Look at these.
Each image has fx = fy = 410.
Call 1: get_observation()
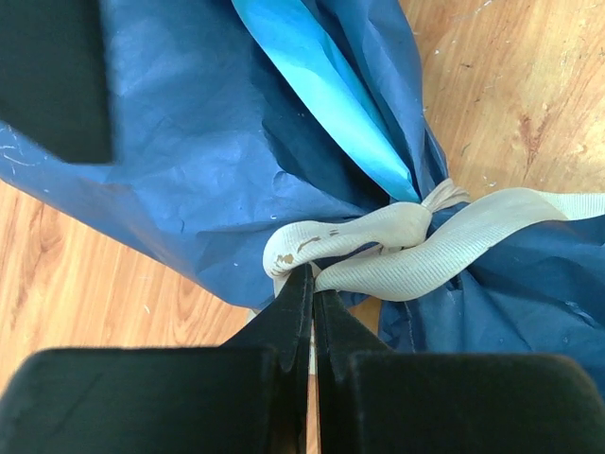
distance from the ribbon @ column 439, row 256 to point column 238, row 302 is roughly 87 millimeters
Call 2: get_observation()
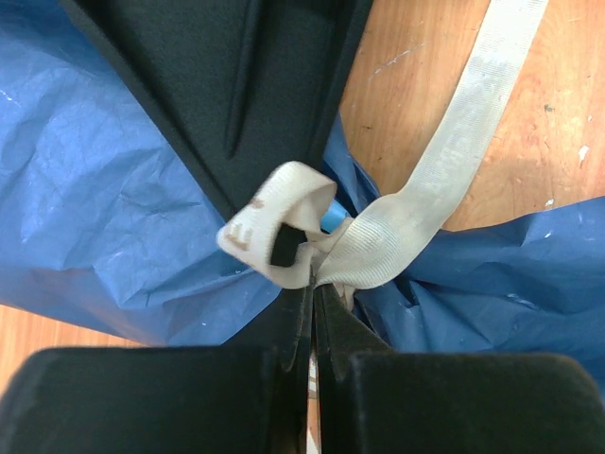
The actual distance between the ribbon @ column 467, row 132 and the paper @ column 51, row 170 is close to 185 millimeters.
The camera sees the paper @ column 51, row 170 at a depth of 165 millimeters.
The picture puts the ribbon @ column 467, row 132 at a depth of 198 millimeters.
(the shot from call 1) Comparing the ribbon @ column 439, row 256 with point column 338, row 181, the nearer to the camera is the ribbon @ column 439, row 256.
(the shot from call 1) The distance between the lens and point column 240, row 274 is 162 millimeters.
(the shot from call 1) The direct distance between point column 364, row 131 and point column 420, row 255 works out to 47 millimeters.
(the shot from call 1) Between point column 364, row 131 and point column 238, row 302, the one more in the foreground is point column 364, row 131.
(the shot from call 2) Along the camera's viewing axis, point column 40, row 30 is 163 millimeters out.
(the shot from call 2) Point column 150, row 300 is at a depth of 164 millimeters.
